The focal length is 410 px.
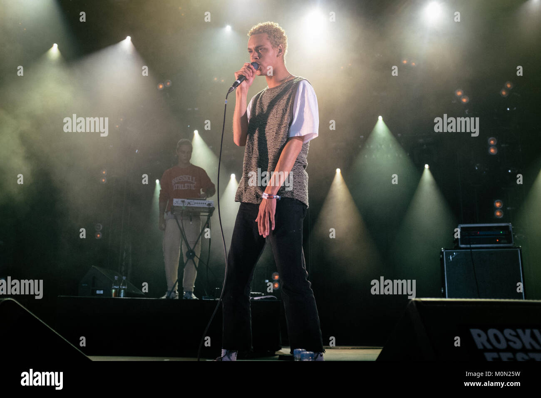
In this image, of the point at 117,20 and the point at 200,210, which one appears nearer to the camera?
the point at 200,210

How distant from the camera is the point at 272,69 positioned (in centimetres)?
229

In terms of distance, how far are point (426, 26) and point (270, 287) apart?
4790 mm

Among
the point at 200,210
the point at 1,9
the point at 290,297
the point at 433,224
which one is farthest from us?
the point at 433,224

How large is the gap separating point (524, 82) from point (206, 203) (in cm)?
573

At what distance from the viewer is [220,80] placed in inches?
279

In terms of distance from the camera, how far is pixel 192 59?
22.7ft

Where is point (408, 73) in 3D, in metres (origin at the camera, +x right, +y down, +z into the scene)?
(2.34, -2.12, 6.91)

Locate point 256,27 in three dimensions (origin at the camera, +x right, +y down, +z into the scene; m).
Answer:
(-0.08, -0.97, 2.30)

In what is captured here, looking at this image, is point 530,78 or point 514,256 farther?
point 530,78

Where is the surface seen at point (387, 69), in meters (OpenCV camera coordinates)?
(1.99, -2.21, 6.94)

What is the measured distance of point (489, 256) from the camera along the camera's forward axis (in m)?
4.53

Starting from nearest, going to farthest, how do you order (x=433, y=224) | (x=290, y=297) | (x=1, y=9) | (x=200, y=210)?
(x=290, y=297), (x=200, y=210), (x=1, y=9), (x=433, y=224)

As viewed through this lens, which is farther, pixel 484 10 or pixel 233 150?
pixel 233 150

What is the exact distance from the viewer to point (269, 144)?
86.1 inches

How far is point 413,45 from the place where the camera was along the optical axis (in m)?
6.64

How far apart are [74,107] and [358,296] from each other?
5.48 m

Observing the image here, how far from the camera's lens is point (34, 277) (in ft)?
20.1

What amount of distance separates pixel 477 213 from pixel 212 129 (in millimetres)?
4966

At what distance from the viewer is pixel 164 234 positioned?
472 centimetres

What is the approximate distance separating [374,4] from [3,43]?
18.3 feet

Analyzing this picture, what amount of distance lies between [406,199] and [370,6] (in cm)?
329

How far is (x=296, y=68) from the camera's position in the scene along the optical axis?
674 centimetres
